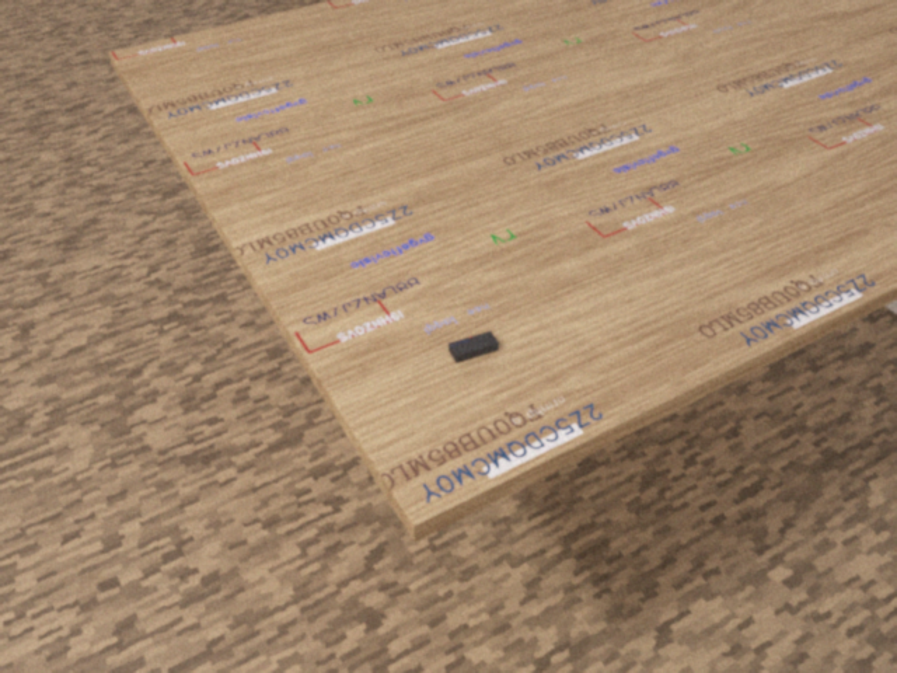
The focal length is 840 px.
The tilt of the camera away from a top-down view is 46 deg.
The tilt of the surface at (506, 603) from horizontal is 0 deg.
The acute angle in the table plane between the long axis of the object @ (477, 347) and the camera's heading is 68 deg.
